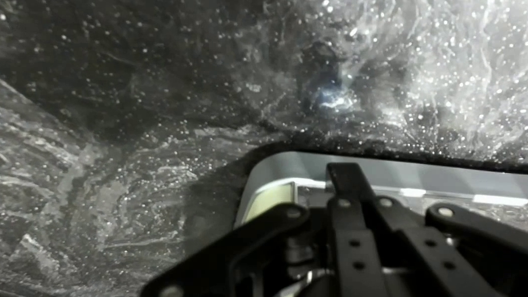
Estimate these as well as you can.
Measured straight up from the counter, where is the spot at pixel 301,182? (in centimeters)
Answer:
About 2.6 cm.
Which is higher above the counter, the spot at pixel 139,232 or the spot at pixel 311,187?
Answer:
The spot at pixel 311,187.
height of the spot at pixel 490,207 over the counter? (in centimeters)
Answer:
About 2.9 cm.
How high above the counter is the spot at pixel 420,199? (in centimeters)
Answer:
About 2.9 cm.
